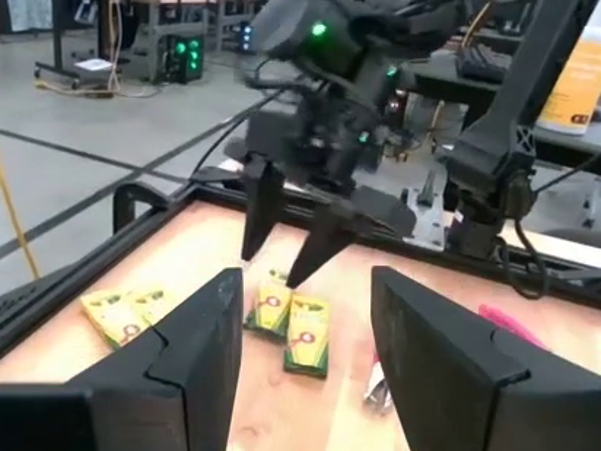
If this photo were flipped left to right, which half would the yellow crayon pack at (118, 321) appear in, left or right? Right.
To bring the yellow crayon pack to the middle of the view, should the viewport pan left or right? Left.
